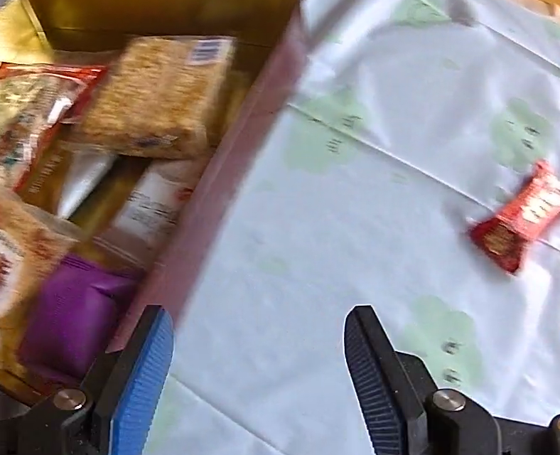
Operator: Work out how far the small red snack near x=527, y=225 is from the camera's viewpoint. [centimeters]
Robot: 20.9
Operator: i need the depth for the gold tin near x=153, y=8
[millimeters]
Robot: 295
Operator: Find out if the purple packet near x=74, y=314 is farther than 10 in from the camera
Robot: no
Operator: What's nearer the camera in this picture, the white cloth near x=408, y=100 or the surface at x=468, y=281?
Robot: surface at x=468, y=281
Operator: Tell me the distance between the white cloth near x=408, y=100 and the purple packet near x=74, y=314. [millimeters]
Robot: 233
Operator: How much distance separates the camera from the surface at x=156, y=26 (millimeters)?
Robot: 309
